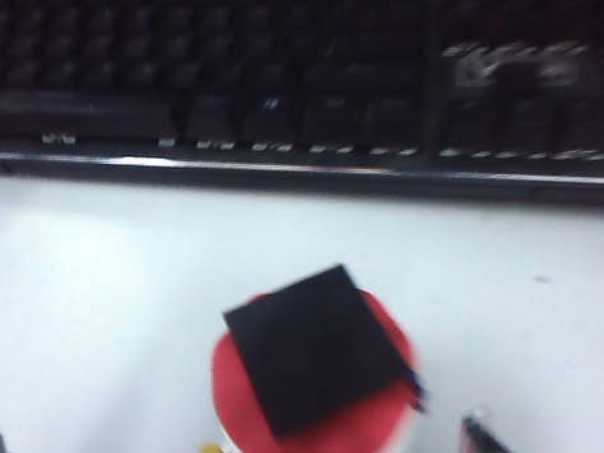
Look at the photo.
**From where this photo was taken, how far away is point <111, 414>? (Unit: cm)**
19.5

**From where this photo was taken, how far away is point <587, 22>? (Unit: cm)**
23.7

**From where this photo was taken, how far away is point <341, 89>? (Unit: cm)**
23.1

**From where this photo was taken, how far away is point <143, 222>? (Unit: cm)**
24.8

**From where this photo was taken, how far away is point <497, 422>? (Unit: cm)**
18.6

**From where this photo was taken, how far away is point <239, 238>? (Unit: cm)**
23.9

